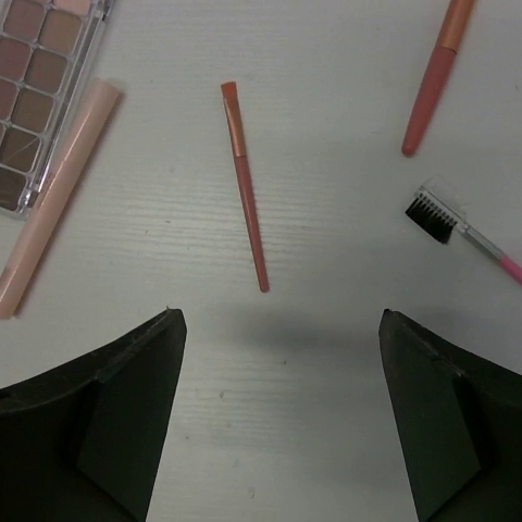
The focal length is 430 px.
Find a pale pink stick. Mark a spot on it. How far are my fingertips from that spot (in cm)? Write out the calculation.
Where the fingertips would meet: at (280, 319), depth ≈ 14.9 cm
Pale pink stick: at (51, 196), depth ≈ 21.0 cm
Ahead = object depth − fingertip depth = 21.0 − 14.9 = 6.1 cm
Right of the fingertips ≈ -11.3 cm
Down from the fingertips ≈ -5.2 cm
Total distance = √(ahead² + right² + down²) = √(6.1² + (-11.3)² + (-5.2)²) = 13.9 cm
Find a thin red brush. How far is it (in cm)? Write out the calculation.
Pixel: (246, 185)
Edges: (227, 81), (262, 292)
Size in pixels = √((262 − 227)² + (292 − 81)²) = 214 px
Actual size ≈ 10.4 cm
Depth = focal length × actual size / size in pixels = 430 × 10.4 / 214 = 20.9 cm
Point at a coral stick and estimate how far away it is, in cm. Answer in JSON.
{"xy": [438, 74], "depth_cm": 19.7}
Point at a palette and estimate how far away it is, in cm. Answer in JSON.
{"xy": [28, 97], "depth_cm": 21.4}
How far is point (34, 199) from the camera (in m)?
0.215
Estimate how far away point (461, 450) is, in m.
0.082
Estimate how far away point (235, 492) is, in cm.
21.2
